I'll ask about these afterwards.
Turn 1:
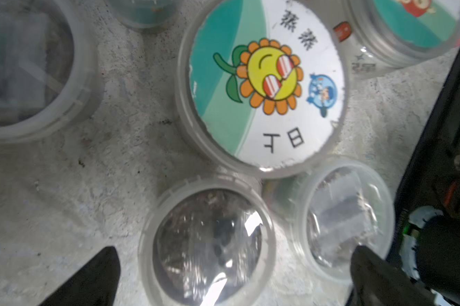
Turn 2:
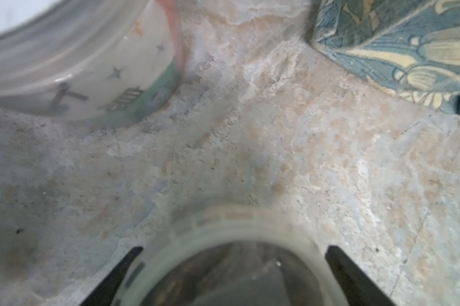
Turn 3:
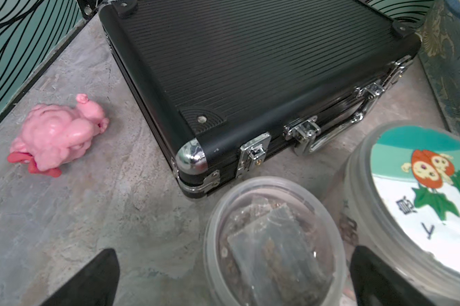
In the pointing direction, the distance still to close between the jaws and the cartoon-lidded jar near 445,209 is 14mm.
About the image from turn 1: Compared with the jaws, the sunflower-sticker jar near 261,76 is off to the right.
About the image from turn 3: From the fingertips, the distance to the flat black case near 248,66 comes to 135mm.
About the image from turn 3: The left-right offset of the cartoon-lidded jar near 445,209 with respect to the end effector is 94mm right.
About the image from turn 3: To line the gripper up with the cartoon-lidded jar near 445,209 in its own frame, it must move 9mm up.
